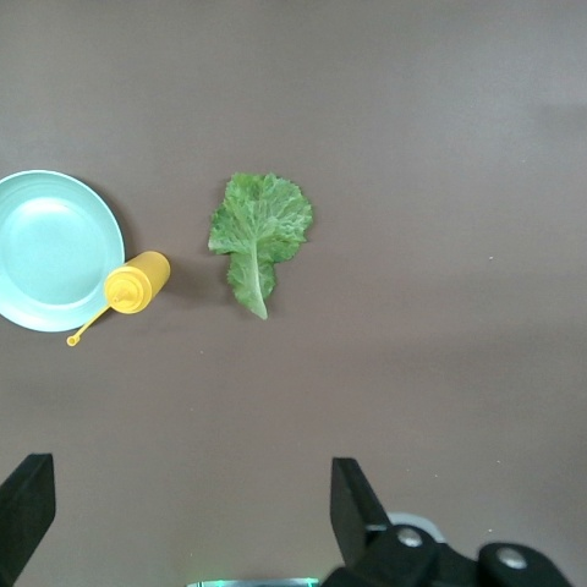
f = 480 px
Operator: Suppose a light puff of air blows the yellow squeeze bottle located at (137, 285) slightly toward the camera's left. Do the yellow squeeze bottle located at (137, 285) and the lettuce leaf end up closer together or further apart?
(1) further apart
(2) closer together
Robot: (1)
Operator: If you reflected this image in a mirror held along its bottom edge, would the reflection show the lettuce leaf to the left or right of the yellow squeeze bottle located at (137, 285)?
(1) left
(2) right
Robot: (2)
